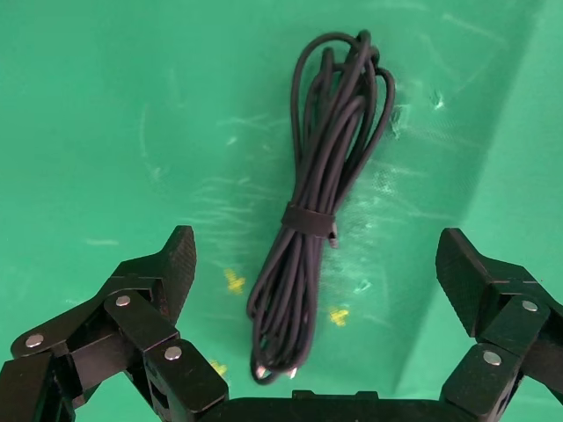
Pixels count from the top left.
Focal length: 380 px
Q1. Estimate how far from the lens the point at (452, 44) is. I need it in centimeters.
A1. Roughly 17.3 centimeters.

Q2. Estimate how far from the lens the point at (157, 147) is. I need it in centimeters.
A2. Roughly 20.0 centimeters.

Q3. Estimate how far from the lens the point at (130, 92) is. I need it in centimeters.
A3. Roughly 19.7 centimeters.

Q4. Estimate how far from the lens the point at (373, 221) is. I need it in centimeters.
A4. Roughly 19.3 centimeters.

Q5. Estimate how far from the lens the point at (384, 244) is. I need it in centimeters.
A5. Roughly 19.4 centimeters.

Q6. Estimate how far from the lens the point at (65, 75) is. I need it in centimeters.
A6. Roughly 20.0 centimeters.

